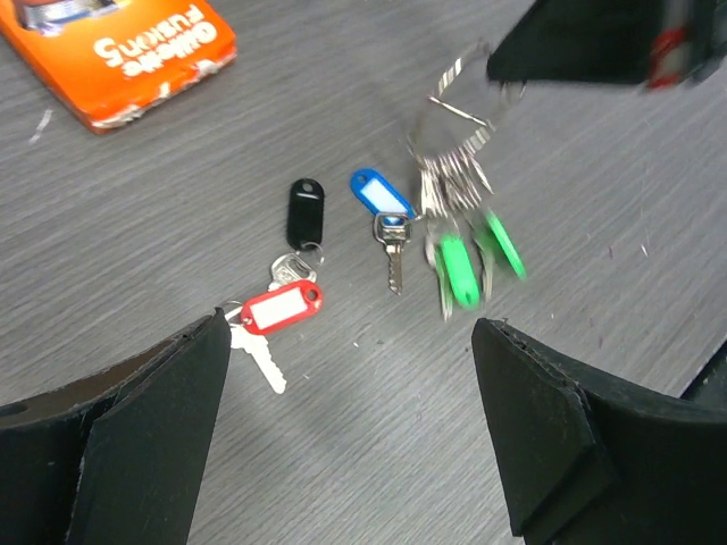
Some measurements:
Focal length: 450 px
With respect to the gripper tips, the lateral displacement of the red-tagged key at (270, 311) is 1.9 inches left.
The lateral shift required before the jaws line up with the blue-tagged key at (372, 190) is 0.4 inches right.
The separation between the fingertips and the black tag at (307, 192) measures 5.8 inches.
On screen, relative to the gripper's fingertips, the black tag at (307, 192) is higher.
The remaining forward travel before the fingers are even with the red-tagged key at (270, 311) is 2.4 inches.
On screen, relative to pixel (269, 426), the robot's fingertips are higher.
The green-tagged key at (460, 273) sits 6.2 inches from the gripper's fingertips.
